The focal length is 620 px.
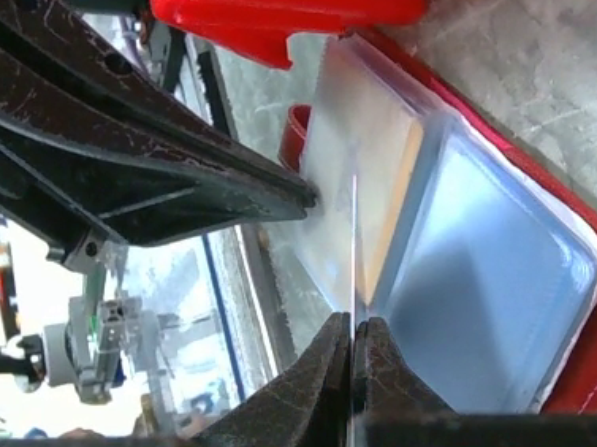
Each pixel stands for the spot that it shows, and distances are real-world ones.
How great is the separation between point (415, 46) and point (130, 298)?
662 mm

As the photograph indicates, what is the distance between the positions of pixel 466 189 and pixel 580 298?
0.048 metres

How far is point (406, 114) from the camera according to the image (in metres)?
0.183

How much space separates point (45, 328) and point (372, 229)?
3.277 ft

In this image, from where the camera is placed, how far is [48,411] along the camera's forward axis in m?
1.147

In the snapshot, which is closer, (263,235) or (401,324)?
(401,324)

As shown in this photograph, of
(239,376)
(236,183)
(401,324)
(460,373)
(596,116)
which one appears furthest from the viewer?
(239,376)

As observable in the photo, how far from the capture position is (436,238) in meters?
0.178

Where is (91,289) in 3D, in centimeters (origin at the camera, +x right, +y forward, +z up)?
(-32.3, 102.6, -10.5)

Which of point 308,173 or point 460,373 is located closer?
point 460,373

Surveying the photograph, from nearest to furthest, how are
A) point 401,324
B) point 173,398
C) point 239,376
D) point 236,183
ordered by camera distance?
point 401,324, point 236,183, point 239,376, point 173,398

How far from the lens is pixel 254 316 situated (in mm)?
361

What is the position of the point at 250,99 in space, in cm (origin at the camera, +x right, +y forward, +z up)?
(-2.4, 34.0, 6.6)

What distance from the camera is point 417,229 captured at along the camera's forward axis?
18.7cm

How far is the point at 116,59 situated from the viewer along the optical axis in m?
0.230

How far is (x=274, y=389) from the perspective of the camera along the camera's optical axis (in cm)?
9.9

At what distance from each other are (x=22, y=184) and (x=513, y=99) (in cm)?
17.3

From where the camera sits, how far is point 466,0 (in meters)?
0.173

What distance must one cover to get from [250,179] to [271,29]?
0.196 ft

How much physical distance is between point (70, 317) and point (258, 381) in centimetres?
80.5

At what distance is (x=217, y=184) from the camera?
0.227m

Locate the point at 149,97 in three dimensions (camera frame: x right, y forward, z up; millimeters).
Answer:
(-51, 228, 44)
